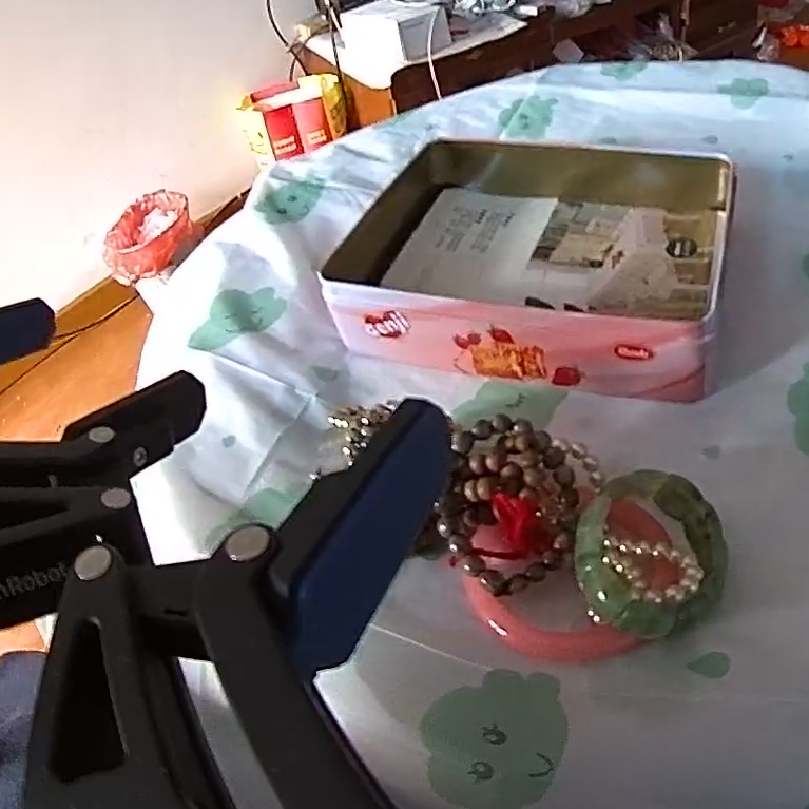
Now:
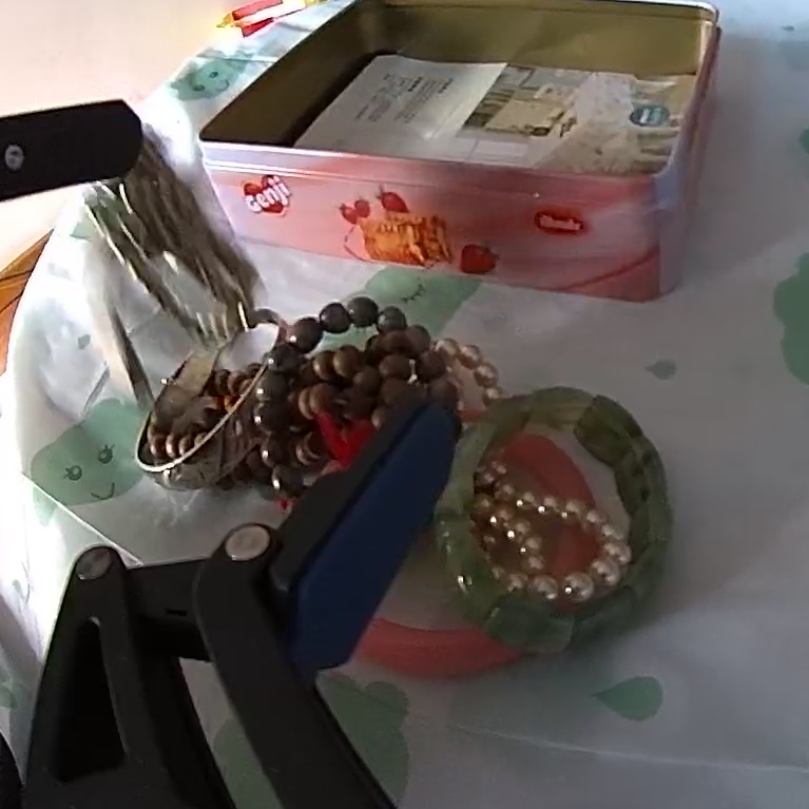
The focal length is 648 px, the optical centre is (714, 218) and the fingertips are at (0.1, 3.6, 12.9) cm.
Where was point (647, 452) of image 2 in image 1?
[708, 510]
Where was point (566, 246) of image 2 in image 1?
[637, 367]
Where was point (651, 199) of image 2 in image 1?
[700, 334]
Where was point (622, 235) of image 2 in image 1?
[680, 359]
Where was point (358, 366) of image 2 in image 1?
[503, 462]
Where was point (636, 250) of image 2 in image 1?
[689, 368]
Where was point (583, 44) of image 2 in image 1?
[622, 184]
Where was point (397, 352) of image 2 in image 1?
[528, 450]
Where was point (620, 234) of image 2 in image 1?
[678, 359]
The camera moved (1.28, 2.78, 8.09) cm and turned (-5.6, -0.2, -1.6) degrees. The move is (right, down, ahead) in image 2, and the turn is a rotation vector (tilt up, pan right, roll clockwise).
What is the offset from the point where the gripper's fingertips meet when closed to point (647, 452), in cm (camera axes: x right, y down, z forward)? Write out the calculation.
Same point in image 1: (708, 510)
Lens distortion: noticeable, but triangulation still works here
With the camera's turn undone = (708, 510) rotated by (5.6, 0.2, 1.6) degrees = (703, 437)
Parallax in x = 703 - 647 = 56 px
Pixels from centre = 703 - 714 = -11 px
Depth = (focal length * move right - pixels from centre * move ahead) / parallax = (648 * 1.28 - (-11) * 8.09) / 56 = (829.44 - (-88.99)) / 56 = 918.43 / 56 = 16.4 cm
Right of the camera ~ -1.8 cm
Down from the camera ~ 6.2 cm
Offset = (right, down, depth) - fingertips = (-1.8, 6.2, 16.4) - (0.1, 3.6, 12.9) = (-1.9, 2.6, 3.5) cm
Is that point where the fingertips would close? no
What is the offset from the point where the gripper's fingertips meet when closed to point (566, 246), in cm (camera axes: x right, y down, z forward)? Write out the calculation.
Same point in image 1: (637, 367)
Lens distortion: small
With the camera's turn undone = (637, 367) rotated by (5.6, 0.2, 1.6) degrees = (637, 299)
Parallax in x = 637 - 566 = 71 px
Pixels from centre = 637 - 714 = -77 px
Depth = (focal length * move right - pixels from centre * move ahead) / parallax = (648 * 1.28 - (-77) * 8.09) / 71 = (829.44 - (-622.93)) / 71 = 1452.37 / 71 = 20.5 cm
Right of the camera = (x - centre x) * depth / focal length = (566 - 714) * 20.5 / 648 = -4.7 cm
Down from the camera = (y - centre y) * depth / focal length = (246 - 218) * 20.5 / 648 = 0.9 cm
Offset = (right, down, depth) - fingertips = (-4.7, 0.9, 20.5) - (0.1, 3.6, 12.9) = (-4.8, -2.7, 7.6) cm
Is that point where the fingertips would close? no
